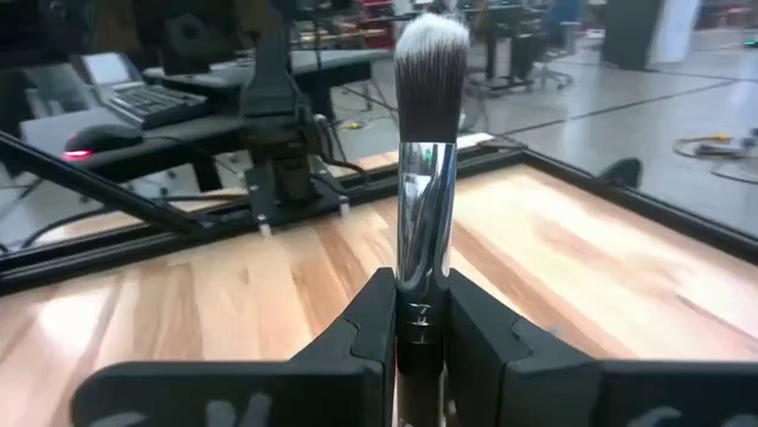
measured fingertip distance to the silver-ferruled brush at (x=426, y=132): 46 mm
